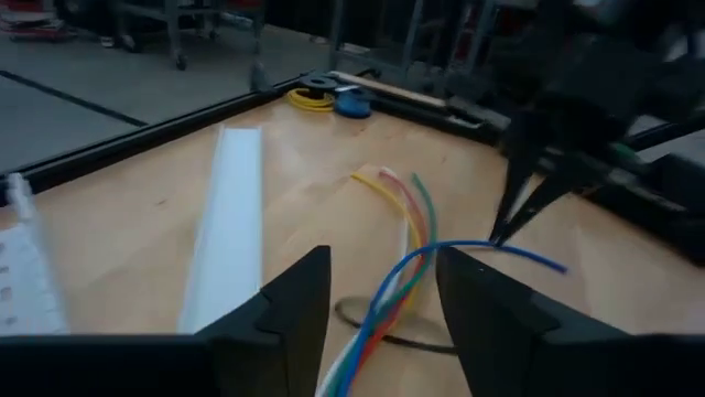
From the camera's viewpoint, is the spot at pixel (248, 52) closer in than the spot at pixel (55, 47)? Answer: nope
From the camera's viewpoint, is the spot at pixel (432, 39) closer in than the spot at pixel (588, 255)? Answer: nope
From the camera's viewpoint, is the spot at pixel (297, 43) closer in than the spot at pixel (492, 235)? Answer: nope
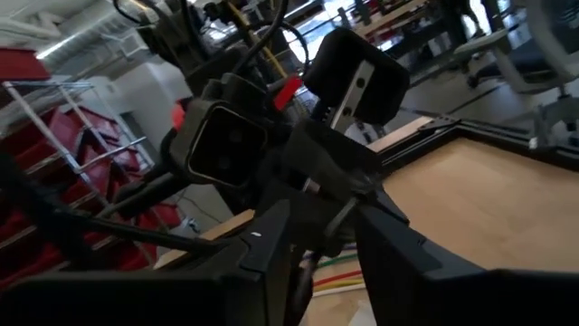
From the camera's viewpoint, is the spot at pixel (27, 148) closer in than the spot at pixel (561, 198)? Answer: nope
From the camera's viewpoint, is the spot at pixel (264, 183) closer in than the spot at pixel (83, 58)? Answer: yep
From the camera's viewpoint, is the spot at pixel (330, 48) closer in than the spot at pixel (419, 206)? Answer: yep
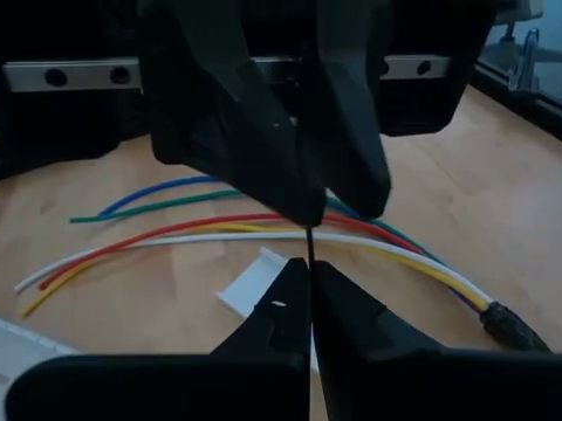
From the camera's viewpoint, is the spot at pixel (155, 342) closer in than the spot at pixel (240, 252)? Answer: yep
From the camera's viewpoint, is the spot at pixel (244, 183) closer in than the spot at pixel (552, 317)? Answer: yep
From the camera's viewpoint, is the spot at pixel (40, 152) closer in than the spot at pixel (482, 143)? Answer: yep
